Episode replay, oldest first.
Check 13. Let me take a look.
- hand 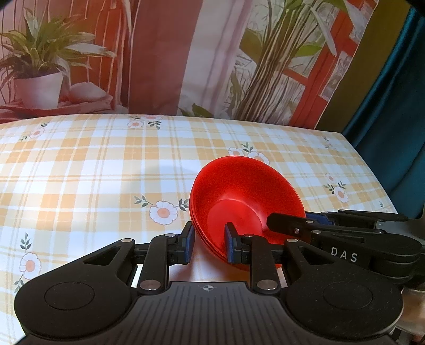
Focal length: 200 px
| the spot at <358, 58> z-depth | 36.8 centimetres |
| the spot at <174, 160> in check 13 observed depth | 28.0 centimetres |
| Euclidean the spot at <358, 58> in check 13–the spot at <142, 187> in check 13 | 64.5 centimetres |
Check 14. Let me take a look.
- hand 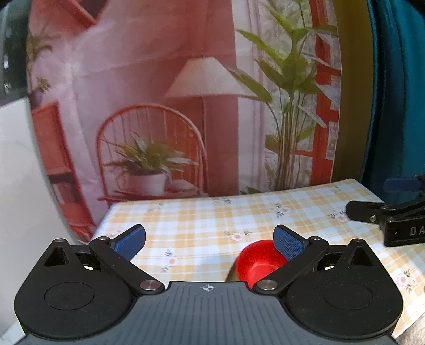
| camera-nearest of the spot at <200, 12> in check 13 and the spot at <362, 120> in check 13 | The spot at <200, 12> in check 13 |
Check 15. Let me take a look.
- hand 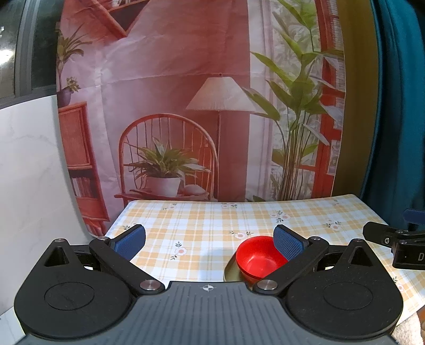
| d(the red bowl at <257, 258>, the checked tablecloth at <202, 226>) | 22.9 centimetres |
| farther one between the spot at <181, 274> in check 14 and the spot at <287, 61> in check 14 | The spot at <287, 61> in check 14 |
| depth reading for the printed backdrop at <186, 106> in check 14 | 60.9 centimetres |
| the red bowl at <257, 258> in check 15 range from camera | 42.0 centimetres |
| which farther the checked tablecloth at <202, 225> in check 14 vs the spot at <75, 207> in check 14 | The spot at <75, 207> in check 14 |
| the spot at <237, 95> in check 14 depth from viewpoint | 59.5 centimetres |
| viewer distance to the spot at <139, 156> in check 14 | 68.5 centimetres |
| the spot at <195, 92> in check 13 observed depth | 41.0 centimetres |
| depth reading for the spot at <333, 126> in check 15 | 66.3 centimetres |
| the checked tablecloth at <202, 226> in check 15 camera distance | 60.5 centimetres |
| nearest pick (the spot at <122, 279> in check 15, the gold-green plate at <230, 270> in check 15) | The spot at <122, 279> in check 15 |
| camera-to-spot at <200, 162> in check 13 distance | 28.8 centimetres |
